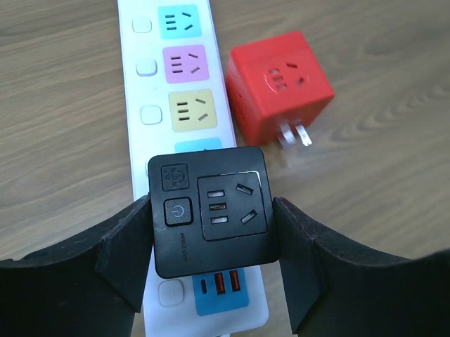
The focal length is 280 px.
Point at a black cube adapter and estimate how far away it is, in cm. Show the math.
Pixel: (211, 200)
Edge pixels: (204, 150), (219, 270)
Apparent span = √((219 − 204)² + (270 − 150)²) = 121 px
True span ≈ 5.6 cm
Depth = focal length × true span / apparent span = 280 × 5.6 / 121 = 13.0 cm
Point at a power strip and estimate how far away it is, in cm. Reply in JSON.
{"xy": [176, 94], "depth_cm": 20.6}
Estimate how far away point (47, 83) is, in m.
0.236
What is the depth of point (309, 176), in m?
0.236
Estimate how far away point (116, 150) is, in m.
0.226
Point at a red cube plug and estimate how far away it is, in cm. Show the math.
Pixel: (278, 86)
Edge pixels: (258, 40), (293, 125)
Apparent span = √((293 − 258)² + (125 − 40)²) = 92 px
True span ≈ 6.6 cm
Depth = focal length × true span / apparent span = 280 × 6.6 / 92 = 20.1 cm
